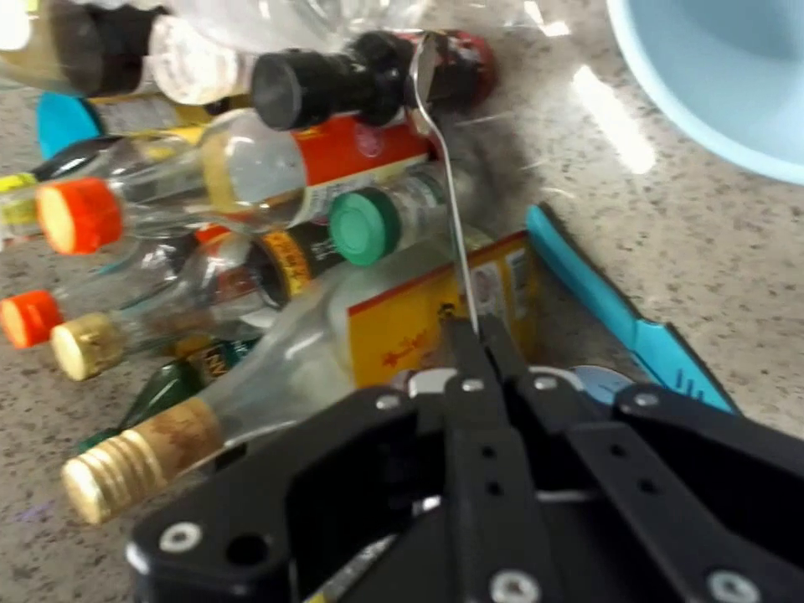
How far are the teal knife near (x=651, y=340) and the silver spoon near (x=425, y=57) from each other? Answer in centimetres. Number only. Answer: 20.5
Measure the width of the round lid near (x=365, y=220) from the image. Answer in centimetres. Number only. Answer: 4.0
